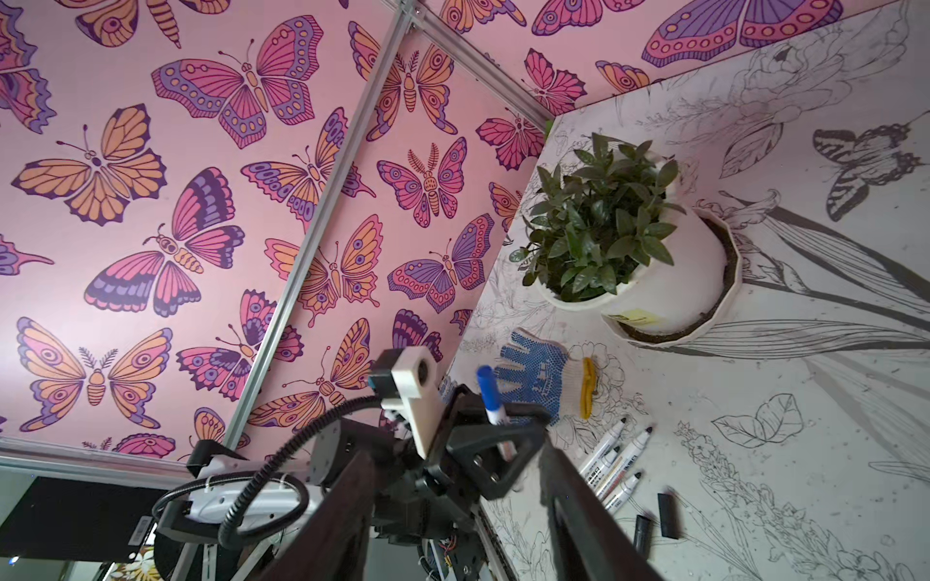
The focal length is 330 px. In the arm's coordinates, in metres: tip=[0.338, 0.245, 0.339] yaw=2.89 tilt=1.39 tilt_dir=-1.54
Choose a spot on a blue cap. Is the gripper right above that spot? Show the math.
Blue cap: at (486, 374)
Spot straight below the gripper: (845, 551)
Error right in the image ≈ -0.093 m
Error up in the image ≈ 0.101 m
Image right, in the arm's axes = (cos(yaw), sin(yaw)) = (cos(2.89), sin(2.89)) = (-0.969, 0.249)
Image up, in the arm's axes = (-sin(yaw), cos(yaw)) = (-0.249, -0.969)
Move = error right × image right + error up × image up = -0.093 × (-0.969, 0.249) + 0.101 × (-0.249, -0.969) = (0.065, -0.121) m
New position = tip + move = (0.338, 0.245) + (0.065, -0.121) = (0.403, 0.124) m
Length of the move = √(0.065² + (-0.121)²) = 0.137 m
Lined up (within 0.02 m)? 0.137 ≥ 0.02, so no
